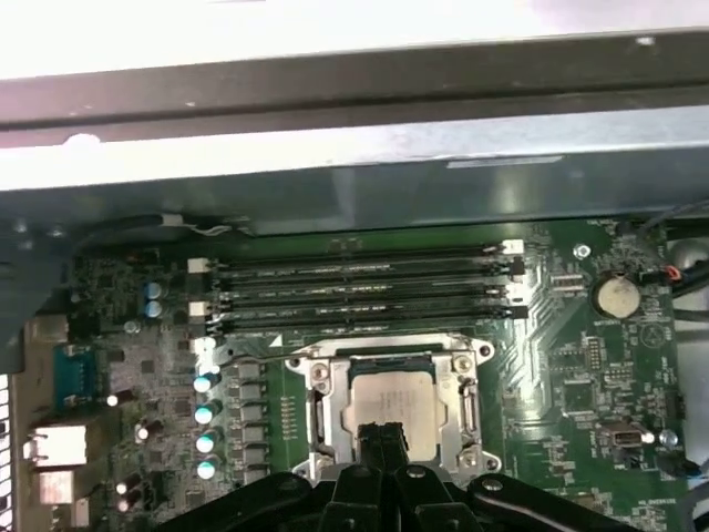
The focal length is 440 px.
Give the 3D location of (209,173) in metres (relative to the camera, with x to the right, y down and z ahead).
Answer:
(-0.024, -0.016, 0.073)

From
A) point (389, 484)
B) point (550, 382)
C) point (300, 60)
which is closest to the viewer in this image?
point (300, 60)

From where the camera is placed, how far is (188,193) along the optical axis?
136mm

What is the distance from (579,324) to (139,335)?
221 mm

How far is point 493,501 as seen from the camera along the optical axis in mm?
102

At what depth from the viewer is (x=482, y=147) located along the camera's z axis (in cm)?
7.1

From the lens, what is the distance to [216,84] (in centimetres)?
7.1

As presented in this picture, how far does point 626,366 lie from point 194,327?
0.211 m

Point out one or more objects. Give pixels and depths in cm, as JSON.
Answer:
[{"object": "cpu", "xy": [390, 405], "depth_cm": 20.9}, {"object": "bright bare-metal socket bracket", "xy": [318, 411], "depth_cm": 21.3}, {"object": "motherboard", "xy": [577, 367], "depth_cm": 21.7}]

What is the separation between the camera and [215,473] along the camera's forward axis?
0.217 meters

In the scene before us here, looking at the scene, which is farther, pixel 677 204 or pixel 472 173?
pixel 677 204

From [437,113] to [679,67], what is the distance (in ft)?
0.129

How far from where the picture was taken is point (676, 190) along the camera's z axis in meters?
0.161

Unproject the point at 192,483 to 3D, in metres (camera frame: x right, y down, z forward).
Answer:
(-0.080, 0.106, 0.217)

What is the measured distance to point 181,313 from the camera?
22.1 cm

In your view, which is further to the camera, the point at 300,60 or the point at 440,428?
the point at 440,428

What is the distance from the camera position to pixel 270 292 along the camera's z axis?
21.9 cm

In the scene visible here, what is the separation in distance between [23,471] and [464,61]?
0.758 ft
